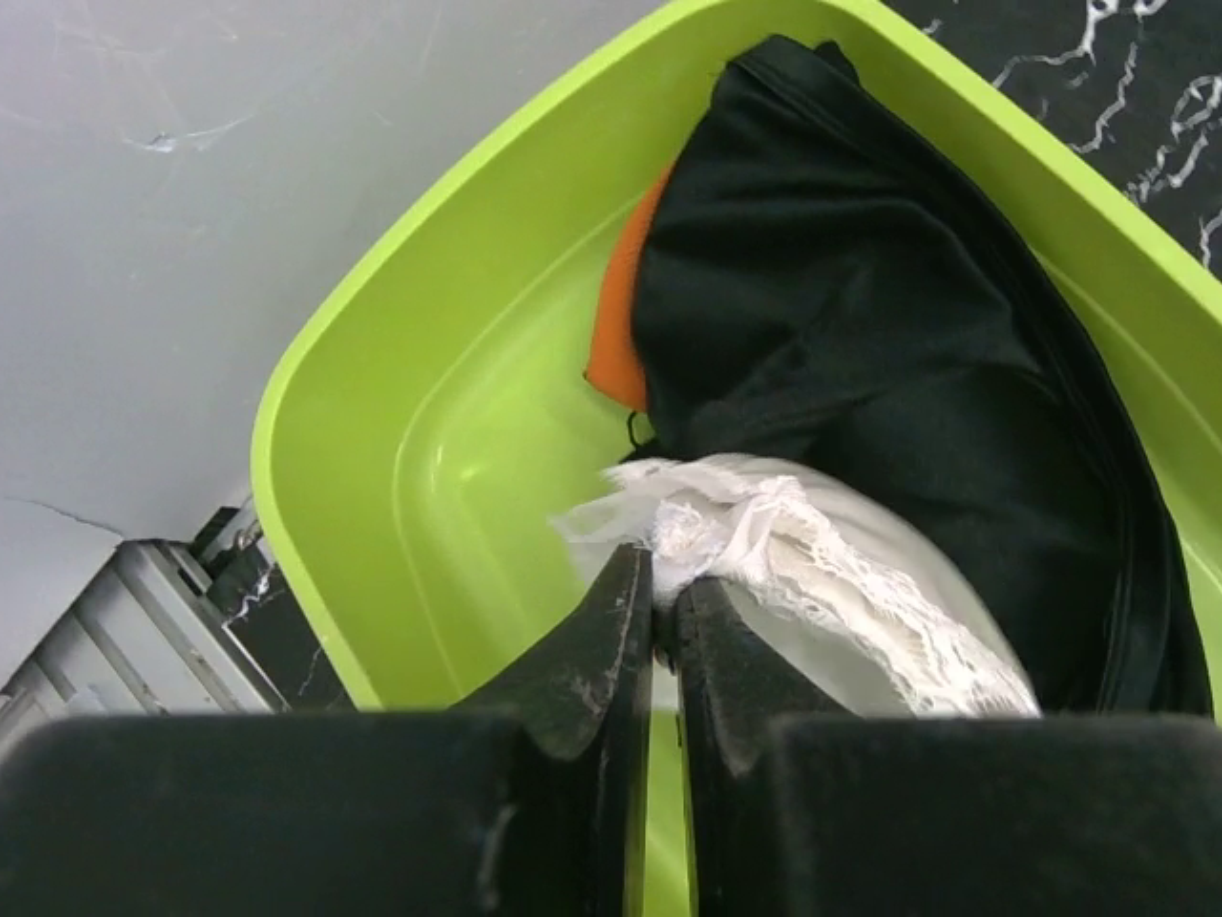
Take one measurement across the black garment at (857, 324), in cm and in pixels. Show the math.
Actual size ≈ 19.6 cm
Edge pixels: (661, 198), (1173, 526)
Size in pixels = √((1173 - 661)² + (526 - 198)²) = 608 px
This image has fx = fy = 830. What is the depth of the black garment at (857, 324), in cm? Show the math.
Depth = focal length × actual size / size in pixels = 830 × 19.6 / 608 = 26.8 cm
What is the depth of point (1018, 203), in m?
0.265
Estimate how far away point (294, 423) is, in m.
0.292
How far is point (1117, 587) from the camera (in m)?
0.256
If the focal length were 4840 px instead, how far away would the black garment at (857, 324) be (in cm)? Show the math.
Depth = focal length × actual size / size in pixels = 4840 × 19.6 / 608 = 156.0 cm
